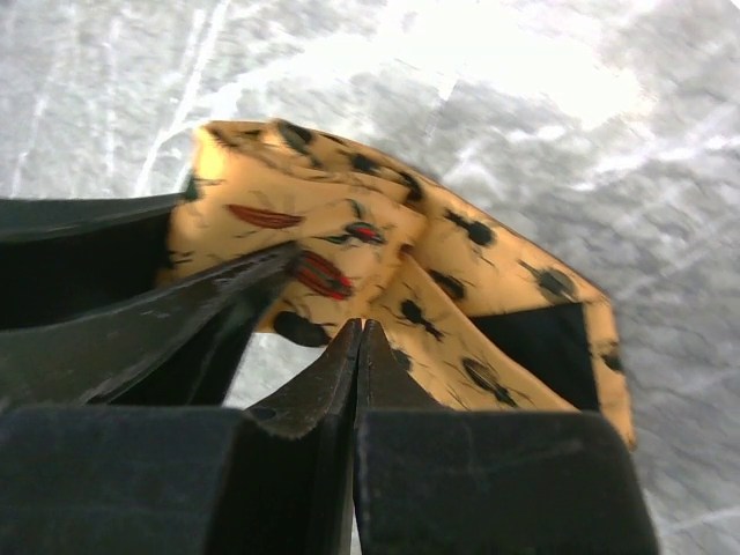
Question: Could you check if the point at (171, 347) is closer to the camera than 14 cm? Format: JSON
Answer: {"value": true}

Question: Which of the point at (697, 119) and the point at (527, 49) is the camera farther from? Format: JSON
Answer: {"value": "point at (527, 49)"}

Question: What's the depth of the point at (430, 400) in this frame, in centimetres? A rough figure will do. Format: JSON
Answer: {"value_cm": 8}

Question: Between the point at (527, 49) and the point at (697, 119), how far is it, in centimetres? A rough figure will do. Format: JSON
Answer: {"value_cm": 6}

Question: the depth at the point at (350, 61), in centimetres? A rough figure will do. Format: JSON
Answer: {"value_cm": 19}

Question: Let me know the depth of the point at (700, 337). Answer in centimetres. A rough figure will do. Format: JSON
Answer: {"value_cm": 14}

